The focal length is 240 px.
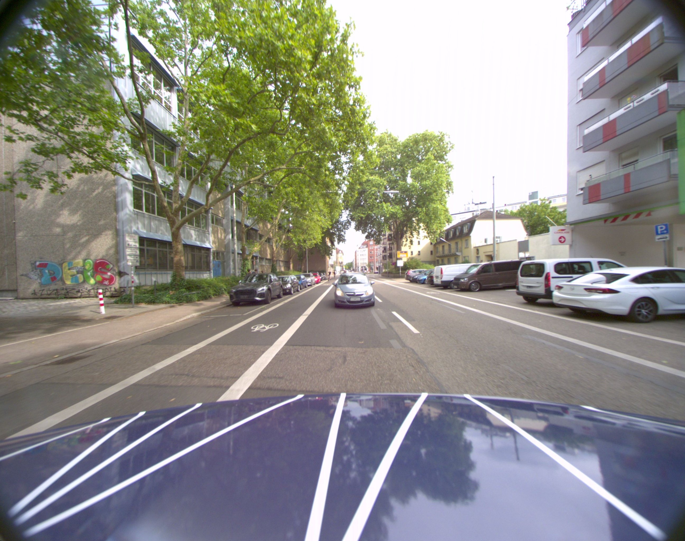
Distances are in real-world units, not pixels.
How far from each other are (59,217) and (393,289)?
22.0 meters

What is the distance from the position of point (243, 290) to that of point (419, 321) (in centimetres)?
831

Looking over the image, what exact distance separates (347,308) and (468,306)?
550 cm

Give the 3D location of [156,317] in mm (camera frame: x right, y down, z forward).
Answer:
(-7359, 1748, 9456)

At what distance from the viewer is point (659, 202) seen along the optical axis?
10965 mm

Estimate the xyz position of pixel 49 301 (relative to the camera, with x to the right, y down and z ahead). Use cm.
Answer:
(-1709, 164, 1395)

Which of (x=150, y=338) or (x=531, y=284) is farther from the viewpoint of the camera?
(x=531, y=284)

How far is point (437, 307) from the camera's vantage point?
1021cm

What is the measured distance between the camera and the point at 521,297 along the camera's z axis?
33.1 ft

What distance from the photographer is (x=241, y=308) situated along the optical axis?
1222 cm

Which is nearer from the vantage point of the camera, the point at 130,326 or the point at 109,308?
the point at 130,326

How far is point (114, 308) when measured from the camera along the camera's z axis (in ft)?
35.9

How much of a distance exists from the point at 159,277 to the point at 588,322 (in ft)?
72.9

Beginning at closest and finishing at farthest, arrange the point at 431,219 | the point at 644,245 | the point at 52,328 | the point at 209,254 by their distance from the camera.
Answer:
the point at 52,328
the point at 644,245
the point at 209,254
the point at 431,219

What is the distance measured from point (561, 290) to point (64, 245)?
24.2m

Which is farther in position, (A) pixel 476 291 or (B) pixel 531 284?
(A) pixel 476 291

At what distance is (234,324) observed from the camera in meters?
8.25

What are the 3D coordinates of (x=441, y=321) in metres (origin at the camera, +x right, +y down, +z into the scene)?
(3.04, 1.50, 7.45)

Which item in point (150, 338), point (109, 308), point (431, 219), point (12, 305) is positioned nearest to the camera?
point (150, 338)

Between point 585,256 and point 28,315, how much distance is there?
28603 millimetres

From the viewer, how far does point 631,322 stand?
637 cm

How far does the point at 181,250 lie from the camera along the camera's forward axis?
1337cm

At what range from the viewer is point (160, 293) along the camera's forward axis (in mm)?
13226
